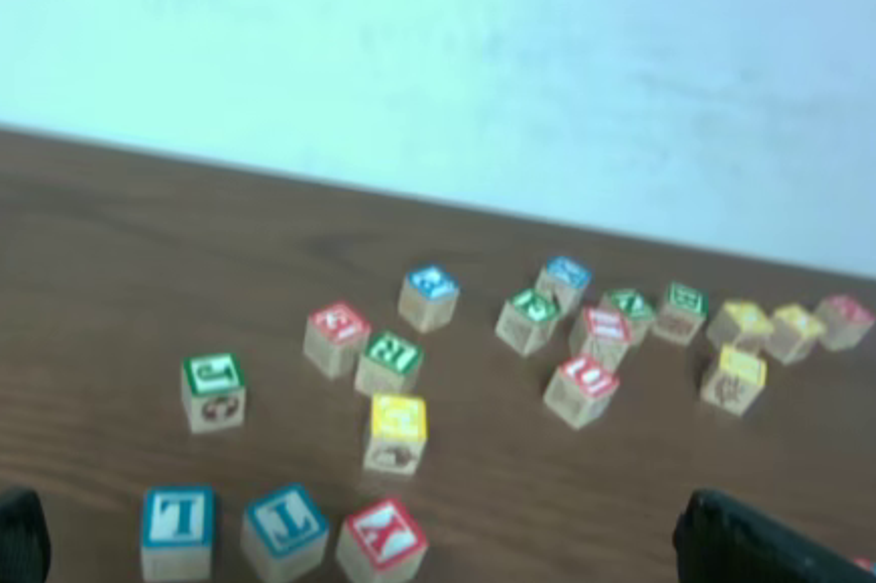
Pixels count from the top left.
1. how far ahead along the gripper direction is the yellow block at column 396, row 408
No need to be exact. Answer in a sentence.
Ignoring sideways offset, the yellow block at column 396, row 408 is ahead of the fingertips along the tool axis by 9 in.
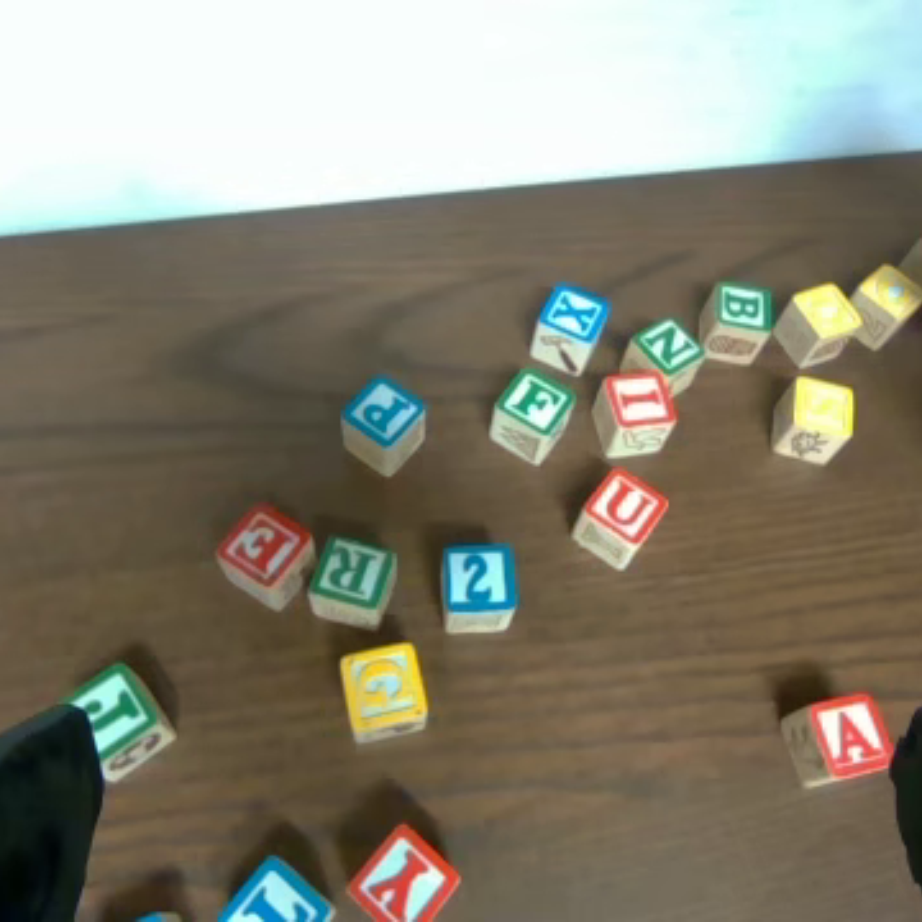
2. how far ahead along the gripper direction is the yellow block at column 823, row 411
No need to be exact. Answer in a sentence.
Ignoring sideways offset, the yellow block at column 823, row 411 is ahead of the fingertips along the tool axis by 12 in.
